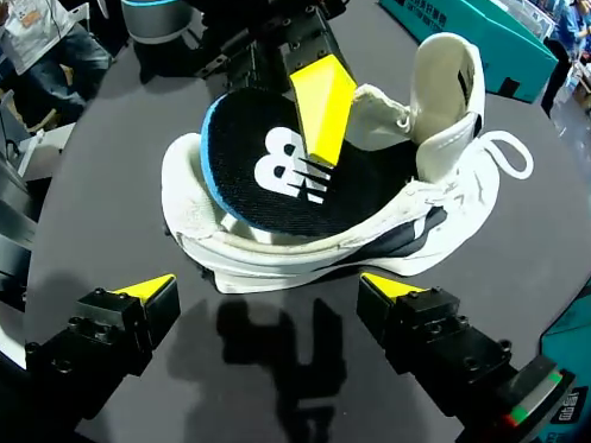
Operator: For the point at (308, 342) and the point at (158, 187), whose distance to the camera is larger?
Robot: That's the point at (158, 187).
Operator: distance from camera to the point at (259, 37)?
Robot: Around 113 millimeters.
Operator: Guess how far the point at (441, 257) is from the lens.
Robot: Looks like 191 millimeters.
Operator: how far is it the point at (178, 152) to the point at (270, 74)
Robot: My estimate is 66 millimeters.
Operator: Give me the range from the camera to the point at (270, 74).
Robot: Close to 117 millimeters.
